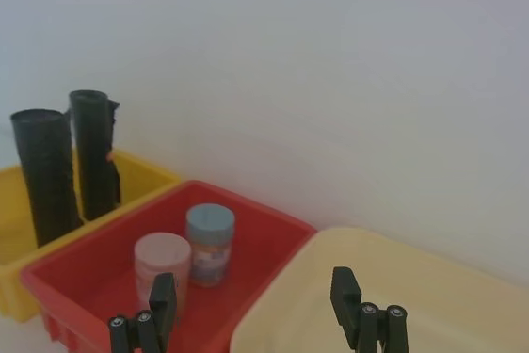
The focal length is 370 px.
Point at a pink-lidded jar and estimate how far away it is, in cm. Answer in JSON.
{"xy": [160, 251], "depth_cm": 32.5}
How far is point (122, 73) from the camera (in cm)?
51.2
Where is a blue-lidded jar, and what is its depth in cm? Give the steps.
Pixel: (211, 221)
Opposite edges: (210, 203), (210, 286)
Apparent span = 286 - 203 = 83 px
Real span ≈ 9.0 cm
Depth = focal length * real span / apparent span = 370 * 9.0 / 83 = 40.1 cm
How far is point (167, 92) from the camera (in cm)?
48.9
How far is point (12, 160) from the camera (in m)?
0.613
